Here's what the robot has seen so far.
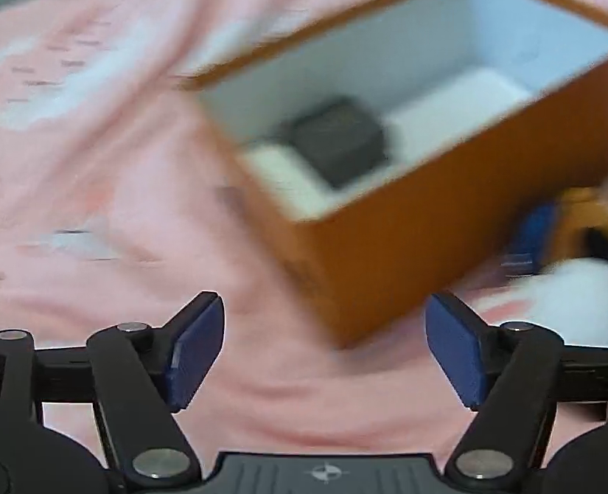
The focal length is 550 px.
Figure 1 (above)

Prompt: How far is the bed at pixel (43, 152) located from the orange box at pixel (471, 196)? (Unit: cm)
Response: 38.5cm

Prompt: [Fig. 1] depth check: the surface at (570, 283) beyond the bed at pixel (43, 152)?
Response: No

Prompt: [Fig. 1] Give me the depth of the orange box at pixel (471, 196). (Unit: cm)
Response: 30.0cm

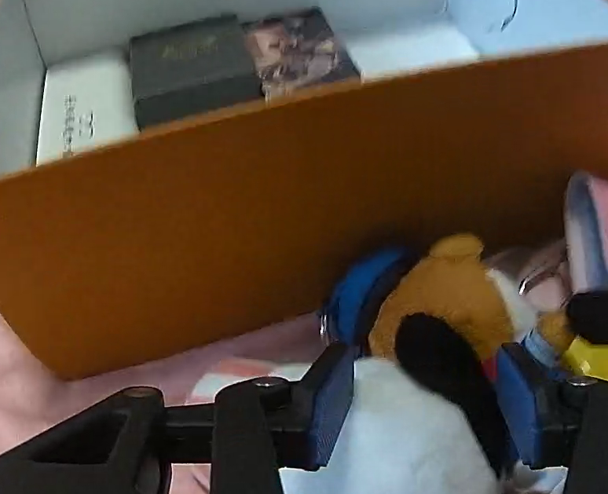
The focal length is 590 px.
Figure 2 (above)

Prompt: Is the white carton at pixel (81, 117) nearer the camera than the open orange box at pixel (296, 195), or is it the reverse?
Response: The open orange box

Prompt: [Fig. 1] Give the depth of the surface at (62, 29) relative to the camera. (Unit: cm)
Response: 75.8cm

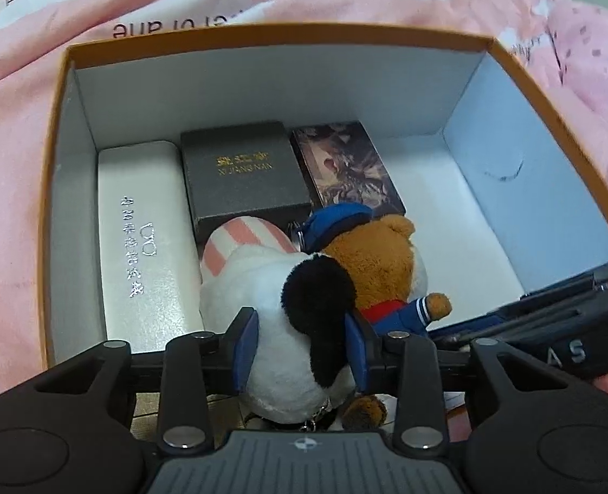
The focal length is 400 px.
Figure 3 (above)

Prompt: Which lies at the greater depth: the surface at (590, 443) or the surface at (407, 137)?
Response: The surface at (407, 137)

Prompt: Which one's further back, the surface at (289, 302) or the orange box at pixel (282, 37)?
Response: The orange box at pixel (282, 37)

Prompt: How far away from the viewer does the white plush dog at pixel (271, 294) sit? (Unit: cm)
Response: 15.0cm

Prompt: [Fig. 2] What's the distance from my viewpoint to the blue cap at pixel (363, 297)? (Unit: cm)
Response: 21.4cm

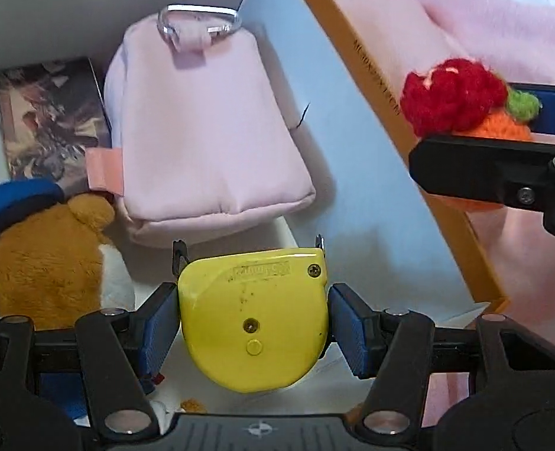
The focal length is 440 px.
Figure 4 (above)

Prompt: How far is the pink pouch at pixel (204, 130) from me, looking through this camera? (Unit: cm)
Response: 20.1cm

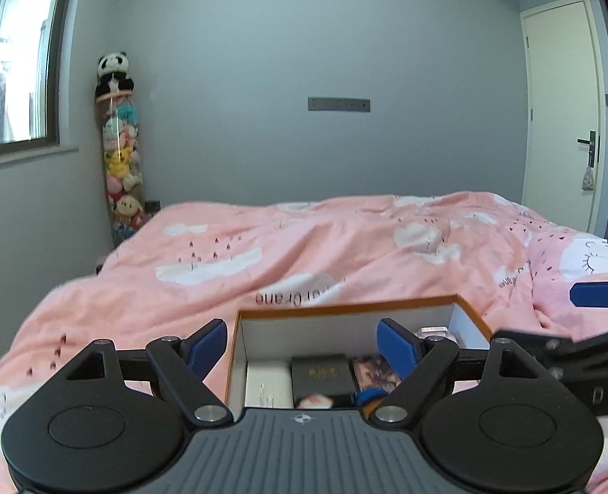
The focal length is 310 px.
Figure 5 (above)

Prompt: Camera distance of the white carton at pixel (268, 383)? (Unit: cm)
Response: 35.6cm

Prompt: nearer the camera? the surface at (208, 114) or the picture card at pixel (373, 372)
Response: The picture card at pixel (373, 372)

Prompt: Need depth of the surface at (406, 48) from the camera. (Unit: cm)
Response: 178.4cm

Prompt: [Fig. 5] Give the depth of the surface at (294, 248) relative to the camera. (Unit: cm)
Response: 61.2cm

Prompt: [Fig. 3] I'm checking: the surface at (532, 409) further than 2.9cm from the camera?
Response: Yes

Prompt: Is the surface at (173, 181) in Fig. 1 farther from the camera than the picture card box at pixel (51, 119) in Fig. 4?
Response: Yes

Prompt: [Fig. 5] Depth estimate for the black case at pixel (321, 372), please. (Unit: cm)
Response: 36.9cm

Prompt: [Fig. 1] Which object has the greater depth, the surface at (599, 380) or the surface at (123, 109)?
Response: The surface at (123, 109)

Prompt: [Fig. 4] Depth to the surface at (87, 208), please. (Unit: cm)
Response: 15.9cm

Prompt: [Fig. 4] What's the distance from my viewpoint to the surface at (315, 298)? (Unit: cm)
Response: 13.5cm

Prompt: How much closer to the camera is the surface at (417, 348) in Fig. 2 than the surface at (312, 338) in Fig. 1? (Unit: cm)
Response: 17.2cm

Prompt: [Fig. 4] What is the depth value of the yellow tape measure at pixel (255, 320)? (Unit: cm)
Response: 13.3cm

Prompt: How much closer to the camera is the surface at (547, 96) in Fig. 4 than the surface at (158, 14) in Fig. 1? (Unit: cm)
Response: 43.4cm

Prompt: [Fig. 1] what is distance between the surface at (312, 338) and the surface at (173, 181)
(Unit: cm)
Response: 18.9cm

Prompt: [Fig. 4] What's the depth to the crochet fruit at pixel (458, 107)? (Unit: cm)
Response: 12.2cm

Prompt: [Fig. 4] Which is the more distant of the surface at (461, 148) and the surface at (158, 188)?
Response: The surface at (158, 188)

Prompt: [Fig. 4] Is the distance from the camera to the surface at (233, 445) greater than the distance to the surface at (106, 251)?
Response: No

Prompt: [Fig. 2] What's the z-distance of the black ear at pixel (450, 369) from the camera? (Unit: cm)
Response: 16.1cm

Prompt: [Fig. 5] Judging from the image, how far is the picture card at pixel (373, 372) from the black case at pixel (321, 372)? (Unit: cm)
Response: 7.1cm

